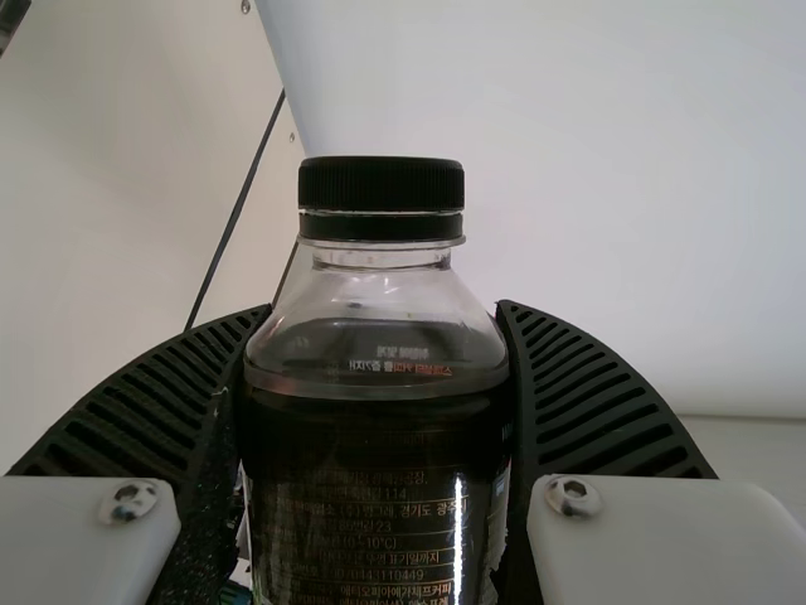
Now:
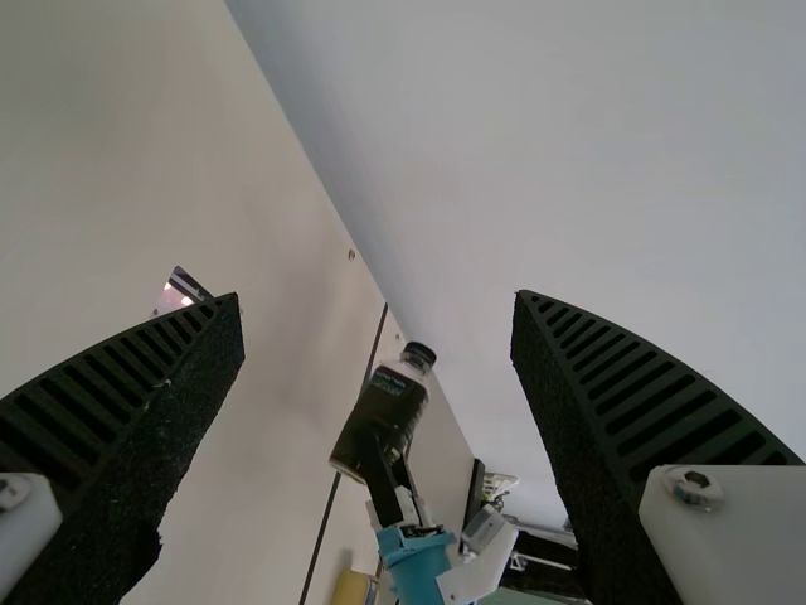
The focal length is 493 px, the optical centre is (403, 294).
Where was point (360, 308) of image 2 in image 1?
[258, 85]
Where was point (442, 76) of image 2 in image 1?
out of view
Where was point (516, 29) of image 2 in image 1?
out of view
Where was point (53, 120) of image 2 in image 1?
out of view
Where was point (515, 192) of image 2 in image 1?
out of view
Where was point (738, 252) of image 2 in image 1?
[690, 99]
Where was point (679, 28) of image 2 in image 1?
out of view
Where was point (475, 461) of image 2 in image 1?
hidden
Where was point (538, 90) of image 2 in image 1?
out of view
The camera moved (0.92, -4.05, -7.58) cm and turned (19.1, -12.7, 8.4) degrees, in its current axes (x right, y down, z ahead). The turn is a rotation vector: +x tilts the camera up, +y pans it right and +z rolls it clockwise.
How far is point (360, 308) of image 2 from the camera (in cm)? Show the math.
In image 1: (258, 85)
Lens distortion: small
With the camera's turn undone = (258, 85) rotated by (-19.1, 12.7, -8.4) degrees = (364, 278)
Disparity in y = 278 − 308 = -30 px
Pixels from centre = 278 − 294 = -16 px
Depth = (focal length × move down − pixels from centre × move ahead) / disparity = (493 × (-4.05) − (-16) × (-7.58)) / (-30) = (-1996.65 − 121.28) / (-30) = -2117.93 / (-30) = 70.6 cm
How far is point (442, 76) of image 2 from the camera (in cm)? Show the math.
In image 1: out of view, so can't triangulate
Estimated depth ≈ 46.8 cm
